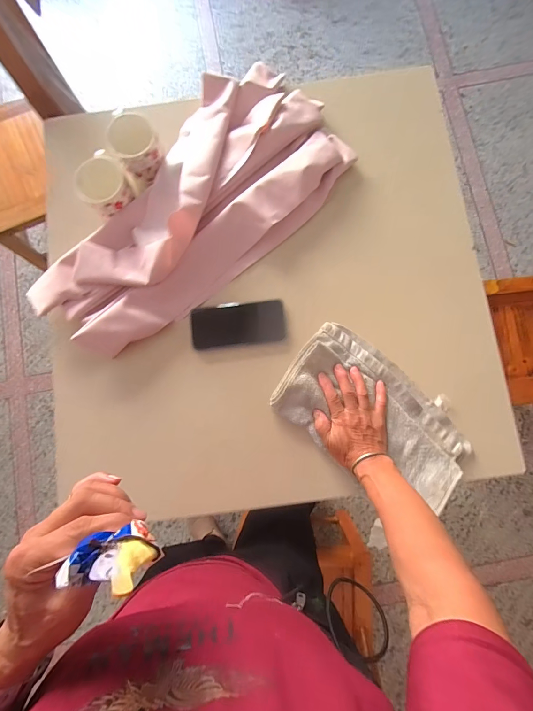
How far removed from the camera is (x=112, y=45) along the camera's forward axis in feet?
4.277

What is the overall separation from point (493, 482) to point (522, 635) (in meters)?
0.491

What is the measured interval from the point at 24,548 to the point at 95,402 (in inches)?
14.43

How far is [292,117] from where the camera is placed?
573mm

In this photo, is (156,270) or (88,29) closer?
(156,270)

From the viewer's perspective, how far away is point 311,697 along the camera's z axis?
0.723 ft

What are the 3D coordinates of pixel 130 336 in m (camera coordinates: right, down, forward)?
(-0.240, -0.034, 0.559)

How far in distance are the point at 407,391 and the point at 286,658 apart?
0.405 meters

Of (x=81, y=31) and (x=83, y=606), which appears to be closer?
(x=83, y=606)

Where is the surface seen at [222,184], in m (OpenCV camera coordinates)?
(-0.079, -0.309, 0.572)

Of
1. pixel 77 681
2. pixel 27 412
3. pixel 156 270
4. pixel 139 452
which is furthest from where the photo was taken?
pixel 27 412

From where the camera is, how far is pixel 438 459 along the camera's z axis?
52.3cm

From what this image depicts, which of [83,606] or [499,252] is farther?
[499,252]

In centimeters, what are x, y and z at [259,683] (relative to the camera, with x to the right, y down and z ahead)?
(-0.5, 23.8, 22.9)

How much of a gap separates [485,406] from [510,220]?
111.0 centimetres

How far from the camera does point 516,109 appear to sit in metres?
1.301

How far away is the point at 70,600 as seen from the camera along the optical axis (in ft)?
0.761

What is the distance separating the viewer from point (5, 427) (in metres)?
1.188

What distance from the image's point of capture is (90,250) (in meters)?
0.547

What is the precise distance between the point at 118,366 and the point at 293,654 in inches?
19.18

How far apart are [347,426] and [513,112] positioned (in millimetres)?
1632

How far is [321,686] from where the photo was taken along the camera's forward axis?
0.230 m

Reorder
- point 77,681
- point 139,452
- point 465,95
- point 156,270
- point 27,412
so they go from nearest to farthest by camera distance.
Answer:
point 77,681 → point 156,270 → point 139,452 → point 27,412 → point 465,95
